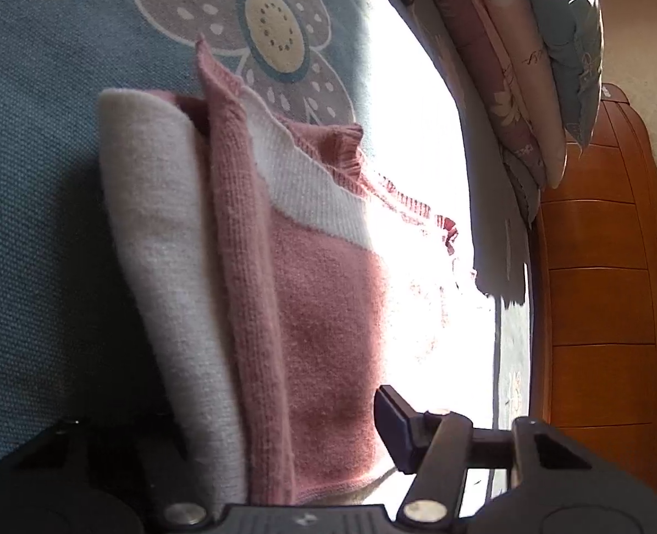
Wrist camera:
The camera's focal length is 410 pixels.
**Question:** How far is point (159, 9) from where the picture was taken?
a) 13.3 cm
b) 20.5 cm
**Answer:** a)

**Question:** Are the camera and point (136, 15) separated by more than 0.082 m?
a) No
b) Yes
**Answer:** b)

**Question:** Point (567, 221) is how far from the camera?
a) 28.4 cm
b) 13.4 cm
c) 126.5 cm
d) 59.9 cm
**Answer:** c)

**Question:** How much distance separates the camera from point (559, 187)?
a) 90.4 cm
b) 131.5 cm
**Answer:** b)

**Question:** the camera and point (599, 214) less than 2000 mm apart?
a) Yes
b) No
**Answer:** a)

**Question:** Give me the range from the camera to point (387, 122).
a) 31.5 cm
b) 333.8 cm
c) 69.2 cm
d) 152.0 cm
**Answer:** a)

